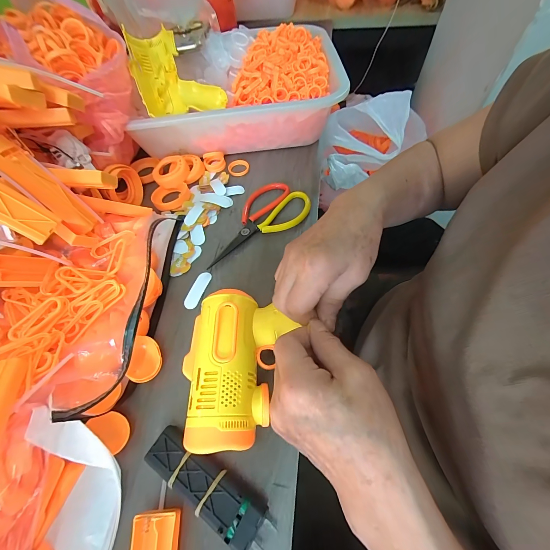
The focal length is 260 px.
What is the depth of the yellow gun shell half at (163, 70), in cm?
40.4
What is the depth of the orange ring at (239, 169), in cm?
44.4
